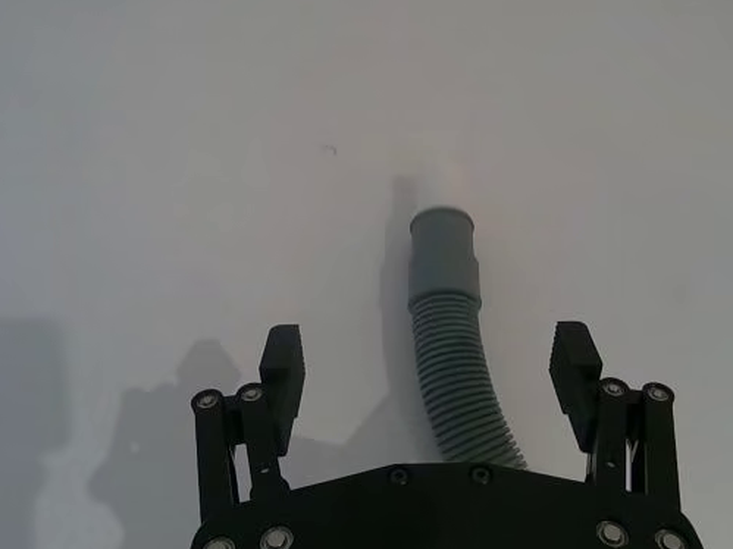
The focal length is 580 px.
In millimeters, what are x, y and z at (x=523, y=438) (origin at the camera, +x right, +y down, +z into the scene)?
(53, 55, 192)

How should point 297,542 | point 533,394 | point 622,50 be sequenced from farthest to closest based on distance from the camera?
point 622,50
point 533,394
point 297,542

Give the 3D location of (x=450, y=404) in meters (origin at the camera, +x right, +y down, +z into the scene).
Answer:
(0.026, 0.040, 0.178)

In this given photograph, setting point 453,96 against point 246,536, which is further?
point 453,96

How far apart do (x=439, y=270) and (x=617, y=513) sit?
0.345ft

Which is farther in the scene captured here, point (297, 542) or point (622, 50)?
point (622, 50)

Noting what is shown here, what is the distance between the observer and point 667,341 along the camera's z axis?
0.668 ft

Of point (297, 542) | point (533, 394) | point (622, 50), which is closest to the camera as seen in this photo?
point (297, 542)

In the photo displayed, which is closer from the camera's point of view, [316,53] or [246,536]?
[246,536]

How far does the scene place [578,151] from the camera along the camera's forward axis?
244mm

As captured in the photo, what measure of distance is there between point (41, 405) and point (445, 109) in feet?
0.63

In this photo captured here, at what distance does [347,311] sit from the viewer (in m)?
0.21

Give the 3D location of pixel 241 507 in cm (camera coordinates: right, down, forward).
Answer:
(-2.3, 4.3, 10.8)

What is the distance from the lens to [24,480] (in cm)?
18.9

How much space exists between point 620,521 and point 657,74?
238 millimetres

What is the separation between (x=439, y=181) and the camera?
234 mm

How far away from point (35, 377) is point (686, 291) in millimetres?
237

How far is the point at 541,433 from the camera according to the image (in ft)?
0.63

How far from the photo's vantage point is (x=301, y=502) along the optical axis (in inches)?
4.25

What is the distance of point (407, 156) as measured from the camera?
0.787 feet

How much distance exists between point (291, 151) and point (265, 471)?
147 millimetres

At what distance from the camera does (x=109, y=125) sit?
24.4 cm

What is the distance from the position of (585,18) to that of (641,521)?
25.9 cm
